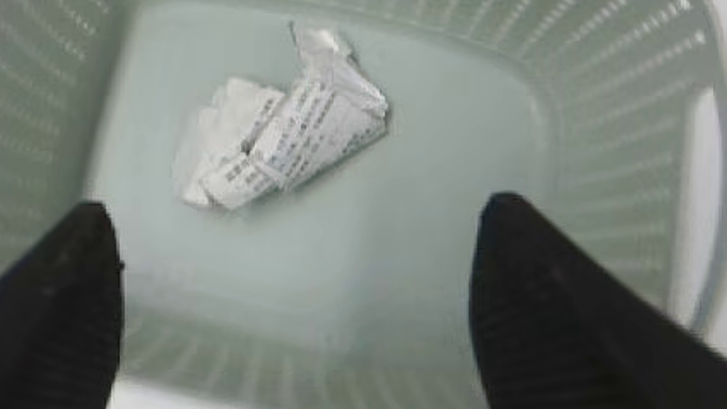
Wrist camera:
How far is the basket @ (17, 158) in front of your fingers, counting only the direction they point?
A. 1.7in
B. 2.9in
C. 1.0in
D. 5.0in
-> D
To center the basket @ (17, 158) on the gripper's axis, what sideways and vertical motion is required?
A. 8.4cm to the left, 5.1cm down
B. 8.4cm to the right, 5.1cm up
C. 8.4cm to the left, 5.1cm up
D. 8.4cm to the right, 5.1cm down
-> A
